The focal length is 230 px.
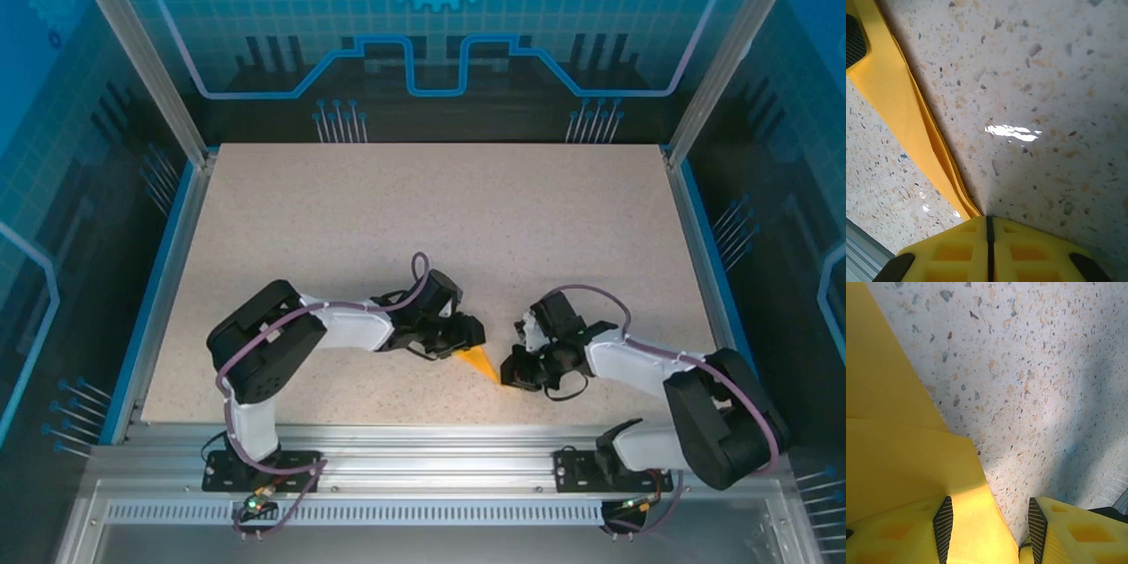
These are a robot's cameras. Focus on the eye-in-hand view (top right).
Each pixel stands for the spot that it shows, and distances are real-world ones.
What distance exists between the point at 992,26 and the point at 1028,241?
6.3 cm

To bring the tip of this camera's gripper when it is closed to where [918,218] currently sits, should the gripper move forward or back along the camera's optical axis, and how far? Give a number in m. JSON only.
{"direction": "forward", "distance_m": 0.037}

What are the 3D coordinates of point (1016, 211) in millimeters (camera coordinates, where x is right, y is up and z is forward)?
(11, -25, 82)

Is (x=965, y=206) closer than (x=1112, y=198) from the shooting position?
No

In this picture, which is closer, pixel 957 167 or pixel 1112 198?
pixel 1112 198

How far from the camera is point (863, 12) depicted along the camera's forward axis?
0.285 feet

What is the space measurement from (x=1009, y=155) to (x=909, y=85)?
48 mm

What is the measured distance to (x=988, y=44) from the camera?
64 millimetres

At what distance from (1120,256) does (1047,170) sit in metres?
0.032

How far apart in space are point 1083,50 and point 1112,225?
0.047 m

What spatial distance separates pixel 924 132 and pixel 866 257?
0.206 meters

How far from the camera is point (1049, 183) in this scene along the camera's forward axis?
0.229 feet

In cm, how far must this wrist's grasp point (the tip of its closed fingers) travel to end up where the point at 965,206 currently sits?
1.4

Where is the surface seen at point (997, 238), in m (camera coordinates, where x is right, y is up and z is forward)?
(0.003, -0.030, 0.070)

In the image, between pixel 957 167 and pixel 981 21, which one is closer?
pixel 981 21

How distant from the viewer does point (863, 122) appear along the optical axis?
4.90 inches

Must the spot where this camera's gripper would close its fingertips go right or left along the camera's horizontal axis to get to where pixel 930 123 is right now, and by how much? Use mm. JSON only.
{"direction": "left", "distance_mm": 23}

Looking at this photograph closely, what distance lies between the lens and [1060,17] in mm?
52

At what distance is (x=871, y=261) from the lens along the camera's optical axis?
0.224 m

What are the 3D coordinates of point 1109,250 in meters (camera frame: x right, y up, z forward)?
(0.036, -0.032, 0.066)

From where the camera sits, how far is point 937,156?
0.094m

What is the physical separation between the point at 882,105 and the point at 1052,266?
9.5cm

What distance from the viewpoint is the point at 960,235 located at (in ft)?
0.238

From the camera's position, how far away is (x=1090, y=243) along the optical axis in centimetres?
6.9

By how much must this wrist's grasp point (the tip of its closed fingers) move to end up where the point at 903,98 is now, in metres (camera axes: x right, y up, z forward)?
(-0.036, 0.053, 0.002)
